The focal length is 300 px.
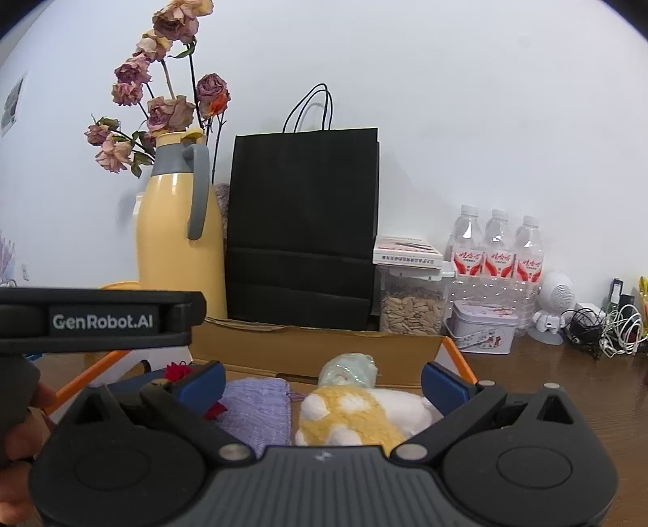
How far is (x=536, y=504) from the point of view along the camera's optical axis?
1.30 inches

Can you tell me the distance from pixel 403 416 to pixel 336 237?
0.305 metres

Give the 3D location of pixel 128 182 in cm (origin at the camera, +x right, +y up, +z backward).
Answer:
(-53.4, 30.0, -65.3)

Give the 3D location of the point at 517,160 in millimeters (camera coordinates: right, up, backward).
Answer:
(371, 253, -450)

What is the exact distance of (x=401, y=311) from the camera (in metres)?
0.449

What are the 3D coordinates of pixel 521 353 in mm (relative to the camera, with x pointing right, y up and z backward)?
(331, -103, -422)

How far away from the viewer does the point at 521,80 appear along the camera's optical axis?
0.396 meters

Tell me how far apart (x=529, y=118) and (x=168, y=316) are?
2.178 feet

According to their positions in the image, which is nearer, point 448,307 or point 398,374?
point 398,374

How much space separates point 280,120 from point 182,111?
21.4 cm

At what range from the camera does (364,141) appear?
40.5cm

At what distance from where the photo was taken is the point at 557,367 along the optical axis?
369mm

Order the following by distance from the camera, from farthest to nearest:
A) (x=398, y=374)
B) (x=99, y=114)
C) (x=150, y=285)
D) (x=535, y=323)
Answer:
(x=99, y=114)
(x=535, y=323)
(x=150, y=285)
(x=398, y=374)

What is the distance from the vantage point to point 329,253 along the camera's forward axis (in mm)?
468

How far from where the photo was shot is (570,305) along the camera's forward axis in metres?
0.442

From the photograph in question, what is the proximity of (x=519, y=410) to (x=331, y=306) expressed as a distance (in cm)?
41.5

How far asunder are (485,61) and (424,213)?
0.366 metres

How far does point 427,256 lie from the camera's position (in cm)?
39.5

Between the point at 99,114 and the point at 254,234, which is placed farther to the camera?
the point at 99,114

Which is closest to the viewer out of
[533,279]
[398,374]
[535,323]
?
[398,374]

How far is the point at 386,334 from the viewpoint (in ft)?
1.067

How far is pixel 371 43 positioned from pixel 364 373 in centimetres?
60.2

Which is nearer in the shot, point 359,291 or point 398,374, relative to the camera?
point 398,374
